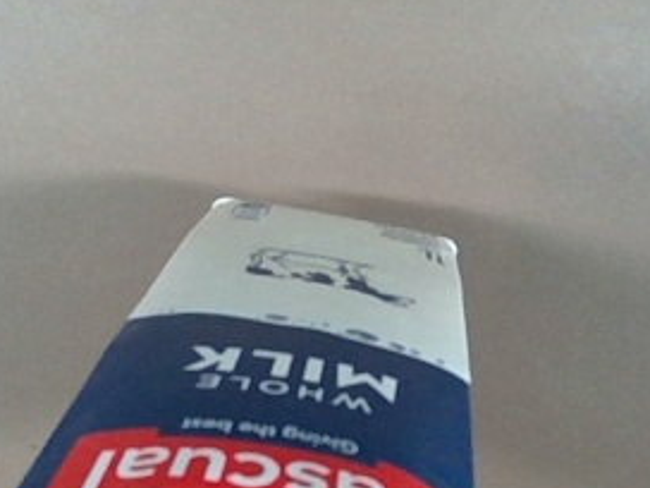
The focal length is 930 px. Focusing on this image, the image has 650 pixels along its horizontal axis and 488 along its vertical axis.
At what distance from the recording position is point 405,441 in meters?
0.145

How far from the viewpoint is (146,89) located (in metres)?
0.341

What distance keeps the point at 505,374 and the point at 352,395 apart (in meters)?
0.225

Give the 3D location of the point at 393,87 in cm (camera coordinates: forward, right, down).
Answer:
(34.4, 2.4, -5.6)

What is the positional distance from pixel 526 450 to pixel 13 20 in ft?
0.841

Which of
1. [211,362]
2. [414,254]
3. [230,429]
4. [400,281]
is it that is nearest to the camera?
[230,429]

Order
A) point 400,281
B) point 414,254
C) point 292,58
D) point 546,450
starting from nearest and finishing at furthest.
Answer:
point 400,281, point 414,254, point 292,58, point 546,450

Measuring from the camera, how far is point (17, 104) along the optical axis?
0.341 metres

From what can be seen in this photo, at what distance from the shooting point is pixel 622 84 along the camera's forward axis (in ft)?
1.138

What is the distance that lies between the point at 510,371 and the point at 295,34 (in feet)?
0.503

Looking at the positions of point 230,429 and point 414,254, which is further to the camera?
point 414,254

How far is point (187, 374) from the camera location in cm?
15.7

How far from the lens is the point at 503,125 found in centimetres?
34.8

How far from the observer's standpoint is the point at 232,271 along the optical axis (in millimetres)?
204

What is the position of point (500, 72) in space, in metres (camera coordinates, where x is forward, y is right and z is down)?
(0.345, 0.063, -0.061)

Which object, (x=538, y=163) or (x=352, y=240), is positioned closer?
(x=352, y=240)

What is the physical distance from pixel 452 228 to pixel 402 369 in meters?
0.191

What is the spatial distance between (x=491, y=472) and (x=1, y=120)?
0.235 metres

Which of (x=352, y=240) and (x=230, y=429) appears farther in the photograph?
(x=352, y=240)

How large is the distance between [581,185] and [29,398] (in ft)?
0.754

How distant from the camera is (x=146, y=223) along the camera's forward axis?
0.351 meters

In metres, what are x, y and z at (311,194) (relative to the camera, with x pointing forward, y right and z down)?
(0.351, -0.005, -0.018)

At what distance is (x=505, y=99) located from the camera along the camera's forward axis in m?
0.347
